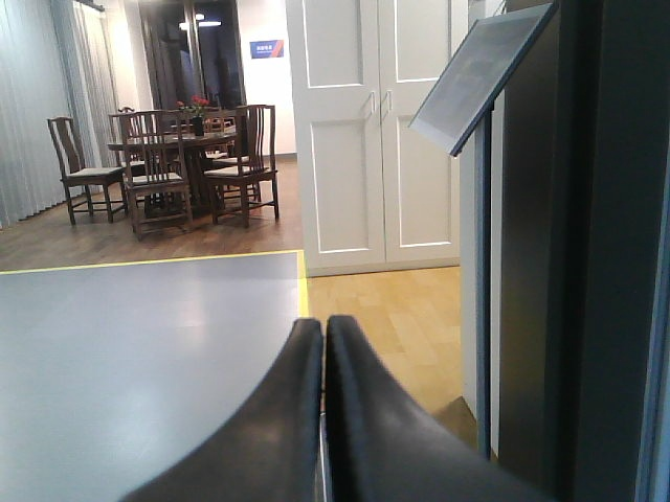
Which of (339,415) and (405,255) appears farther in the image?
(405,255)

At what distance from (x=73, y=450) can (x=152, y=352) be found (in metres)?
0.685

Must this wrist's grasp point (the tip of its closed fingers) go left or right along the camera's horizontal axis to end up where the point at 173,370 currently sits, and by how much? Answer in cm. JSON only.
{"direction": "left", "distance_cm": 62.7}

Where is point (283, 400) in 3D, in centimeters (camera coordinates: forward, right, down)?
(8.3, -0.7, 2.7)

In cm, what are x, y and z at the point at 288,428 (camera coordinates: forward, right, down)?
(7.5, -0.5, 2.8)

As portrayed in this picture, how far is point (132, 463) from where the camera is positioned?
155.9cm

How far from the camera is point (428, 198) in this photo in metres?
2.678

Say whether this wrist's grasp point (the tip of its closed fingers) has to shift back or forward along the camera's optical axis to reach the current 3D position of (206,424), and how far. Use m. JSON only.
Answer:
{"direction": "forward", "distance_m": 1.574}

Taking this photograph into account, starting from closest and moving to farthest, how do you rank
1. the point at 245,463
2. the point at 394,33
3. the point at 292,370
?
1. the point at 245,463
2. the point at 292,370
3. the point at 394,33

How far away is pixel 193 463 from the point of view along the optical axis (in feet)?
0.216

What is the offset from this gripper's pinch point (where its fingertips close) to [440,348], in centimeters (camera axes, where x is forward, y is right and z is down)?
(182.0, 42.5, 40.4)

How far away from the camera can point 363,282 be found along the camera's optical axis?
8.660 feet

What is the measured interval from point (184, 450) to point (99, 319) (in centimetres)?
116.8

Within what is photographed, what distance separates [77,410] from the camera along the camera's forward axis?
1963 mm

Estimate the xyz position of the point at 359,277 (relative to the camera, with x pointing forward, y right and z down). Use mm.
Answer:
(2713, 180, 240)

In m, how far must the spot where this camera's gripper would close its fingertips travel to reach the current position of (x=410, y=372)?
1.789

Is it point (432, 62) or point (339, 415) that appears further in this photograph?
point (432, 62)

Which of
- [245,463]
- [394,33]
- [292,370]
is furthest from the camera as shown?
[394,33]

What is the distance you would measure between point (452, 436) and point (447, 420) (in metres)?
1.640

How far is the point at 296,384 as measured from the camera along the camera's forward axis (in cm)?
8.9

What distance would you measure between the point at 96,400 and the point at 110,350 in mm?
369

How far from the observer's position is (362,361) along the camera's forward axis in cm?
9.7

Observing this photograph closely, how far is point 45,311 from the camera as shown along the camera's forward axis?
273.2 centimetres

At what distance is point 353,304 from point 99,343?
3.877 ft

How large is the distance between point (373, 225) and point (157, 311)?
3.913 feet

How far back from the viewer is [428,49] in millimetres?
2471
